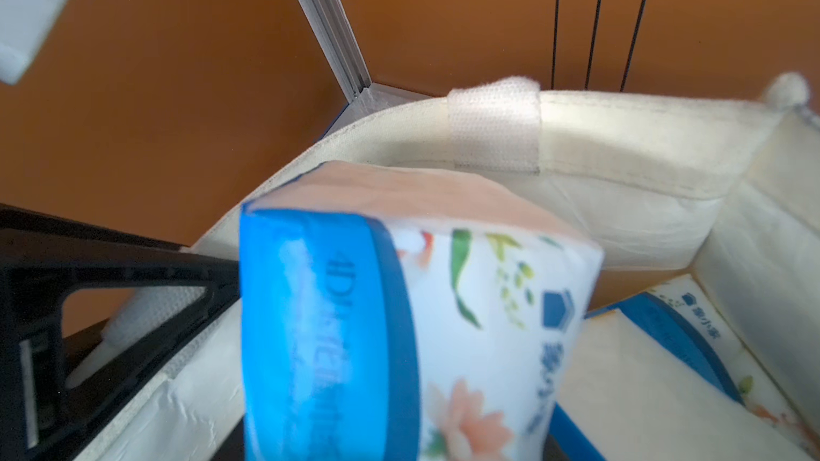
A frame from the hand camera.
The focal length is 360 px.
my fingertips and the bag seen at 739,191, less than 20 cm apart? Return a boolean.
True
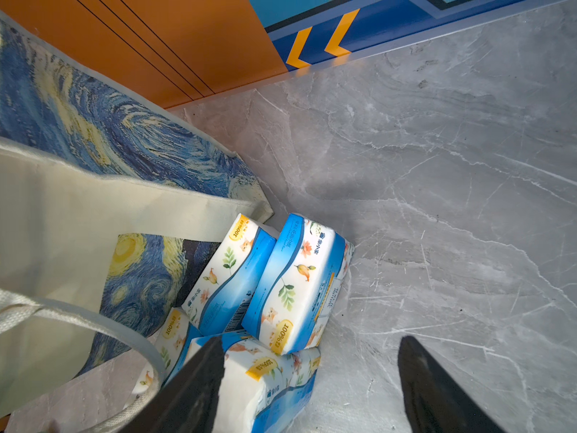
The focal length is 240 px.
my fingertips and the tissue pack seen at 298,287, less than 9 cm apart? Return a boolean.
False
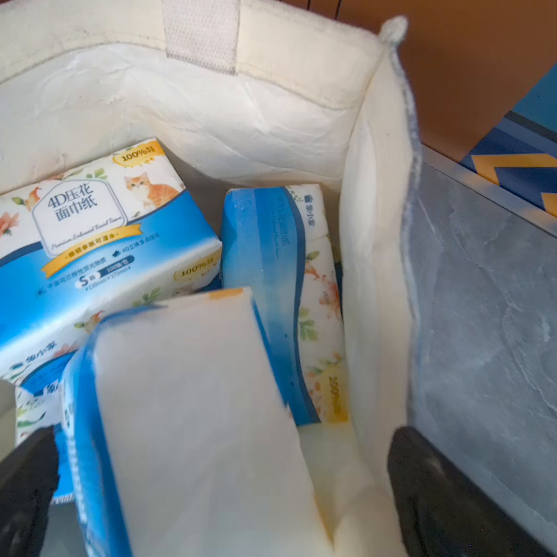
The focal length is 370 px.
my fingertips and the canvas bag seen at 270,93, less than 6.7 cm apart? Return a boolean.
False
